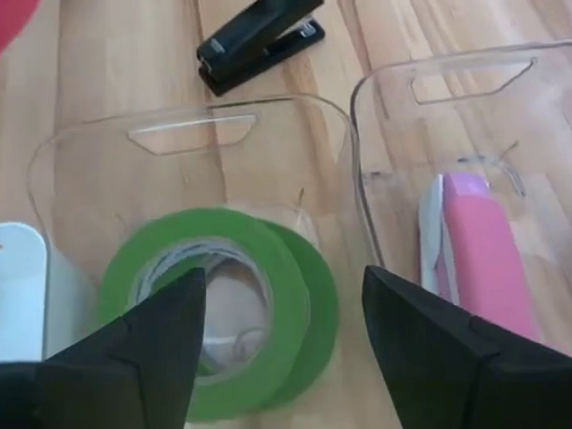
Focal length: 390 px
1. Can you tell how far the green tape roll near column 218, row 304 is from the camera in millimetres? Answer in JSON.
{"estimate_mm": 267}
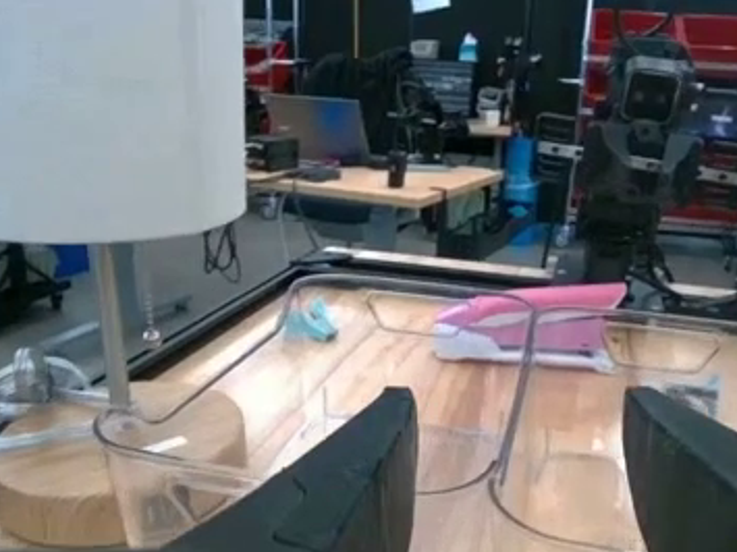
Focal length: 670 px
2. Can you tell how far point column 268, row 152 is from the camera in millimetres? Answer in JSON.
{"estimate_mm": 2595}
